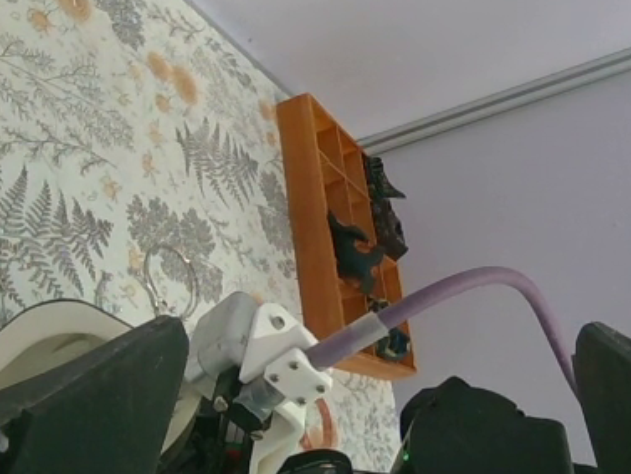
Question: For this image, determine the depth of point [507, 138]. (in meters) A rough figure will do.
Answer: 1.07 meters from the camera.

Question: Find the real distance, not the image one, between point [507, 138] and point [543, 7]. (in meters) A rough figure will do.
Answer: About 0.25 meters.

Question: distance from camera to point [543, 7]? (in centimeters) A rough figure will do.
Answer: The depth is 87 centimeters.

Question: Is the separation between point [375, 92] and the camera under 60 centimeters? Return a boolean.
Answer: False

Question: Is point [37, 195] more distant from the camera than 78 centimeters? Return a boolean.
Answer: False

